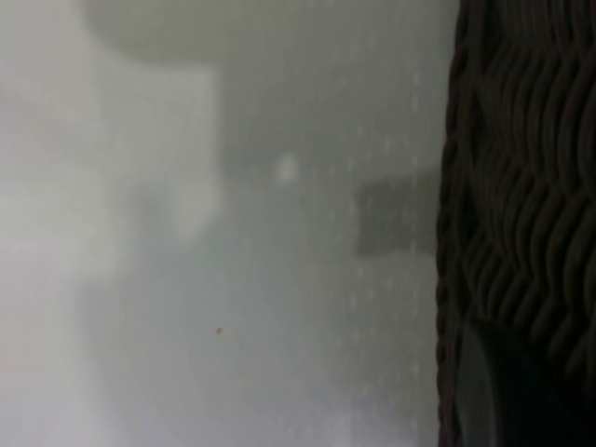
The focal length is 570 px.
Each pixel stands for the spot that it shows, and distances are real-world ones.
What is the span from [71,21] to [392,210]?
103mm

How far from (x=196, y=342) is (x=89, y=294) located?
1.36 inches

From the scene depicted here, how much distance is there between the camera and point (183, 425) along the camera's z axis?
0.607 feet

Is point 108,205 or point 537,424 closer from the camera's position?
point 537,424

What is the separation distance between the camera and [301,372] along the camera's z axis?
0.181 meters

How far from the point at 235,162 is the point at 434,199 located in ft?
0.203

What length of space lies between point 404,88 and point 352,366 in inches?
3.51

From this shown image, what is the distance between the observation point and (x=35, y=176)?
0.508 ft

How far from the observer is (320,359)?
182mm

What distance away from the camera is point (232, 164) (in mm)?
163

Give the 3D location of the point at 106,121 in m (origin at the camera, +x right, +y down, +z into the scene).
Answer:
(-0.054, -0.030, 0.156)

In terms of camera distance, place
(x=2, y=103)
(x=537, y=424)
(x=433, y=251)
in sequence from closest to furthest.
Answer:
(x=537, y=424), (x=2, y=103), (x=433, y=251)

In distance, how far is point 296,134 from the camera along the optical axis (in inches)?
6.31

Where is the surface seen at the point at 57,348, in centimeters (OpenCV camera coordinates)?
(-7.4, 3.6, 17.2)

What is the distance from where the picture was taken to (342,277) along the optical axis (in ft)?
0.580

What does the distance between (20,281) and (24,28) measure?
68 millimetres

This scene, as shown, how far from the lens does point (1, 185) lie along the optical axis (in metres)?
0.153

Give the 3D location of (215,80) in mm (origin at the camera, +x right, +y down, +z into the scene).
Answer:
(-24, -41, 156)

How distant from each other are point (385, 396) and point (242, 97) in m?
0.108

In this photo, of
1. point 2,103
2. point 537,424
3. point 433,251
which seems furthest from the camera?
point 433,251

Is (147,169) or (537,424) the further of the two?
(147,169)

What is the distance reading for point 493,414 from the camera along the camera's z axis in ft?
0.298
